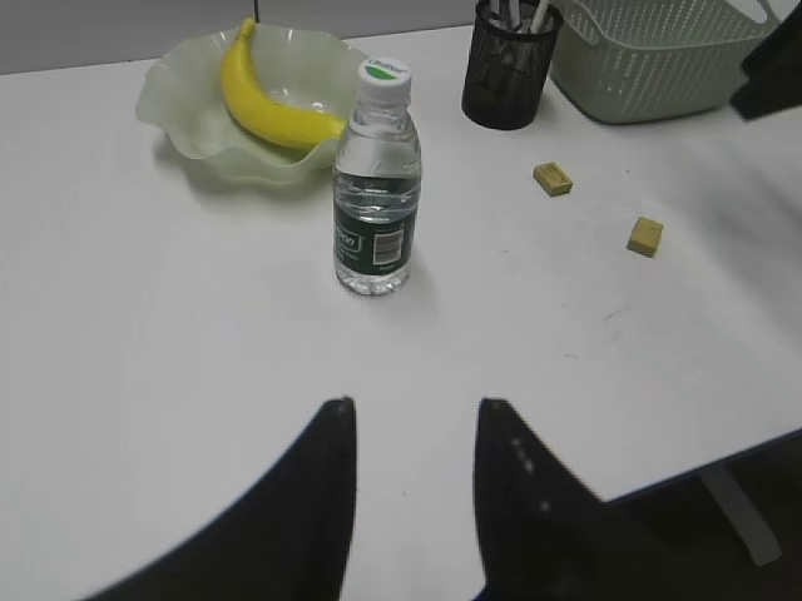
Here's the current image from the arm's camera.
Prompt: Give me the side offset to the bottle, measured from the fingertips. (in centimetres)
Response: 1.9 centimeters left, more or less.

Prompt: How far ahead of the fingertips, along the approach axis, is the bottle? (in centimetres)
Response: The bottle: 27.6 centimeters.

